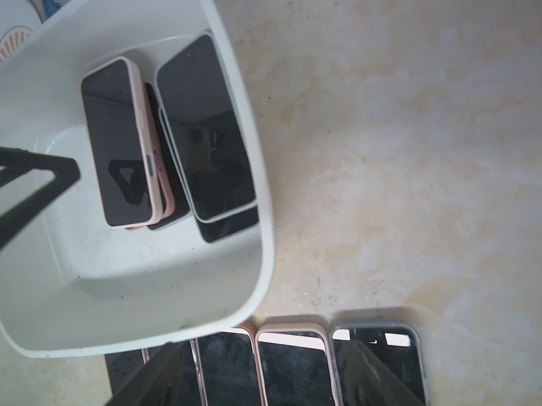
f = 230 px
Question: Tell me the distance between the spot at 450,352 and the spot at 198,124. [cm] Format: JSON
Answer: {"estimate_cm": 28.6}

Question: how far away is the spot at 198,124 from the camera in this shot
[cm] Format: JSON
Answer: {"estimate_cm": 20.9}

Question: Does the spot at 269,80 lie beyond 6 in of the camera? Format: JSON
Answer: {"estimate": true}

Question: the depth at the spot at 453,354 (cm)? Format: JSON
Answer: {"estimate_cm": 19.3}

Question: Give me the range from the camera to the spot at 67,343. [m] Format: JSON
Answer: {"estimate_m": 0.219}

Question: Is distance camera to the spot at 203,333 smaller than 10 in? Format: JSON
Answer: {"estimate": true}

